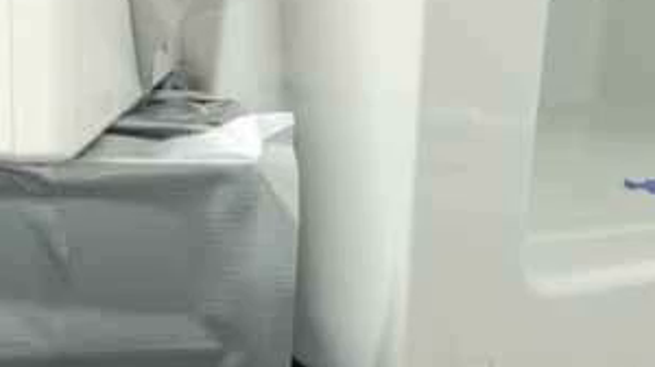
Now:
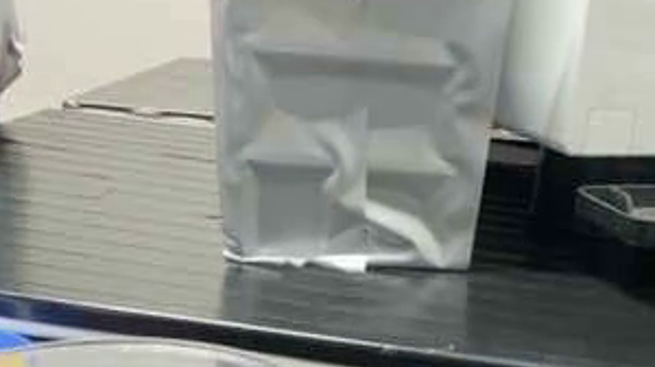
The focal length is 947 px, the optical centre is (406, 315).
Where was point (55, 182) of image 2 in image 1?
out of view
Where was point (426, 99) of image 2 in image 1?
out of view
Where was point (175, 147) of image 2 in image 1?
out of view
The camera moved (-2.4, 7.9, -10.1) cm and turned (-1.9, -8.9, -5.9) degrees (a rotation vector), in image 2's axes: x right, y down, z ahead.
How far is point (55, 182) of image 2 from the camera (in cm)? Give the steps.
Same point in image 1: out of view, so can't triangulate
Estimated depth ≈ 40.9 cm
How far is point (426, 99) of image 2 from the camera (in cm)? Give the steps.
Same point in image 1: out of view, so can't triangulate
Estimated depth ≈ 31.0 cm
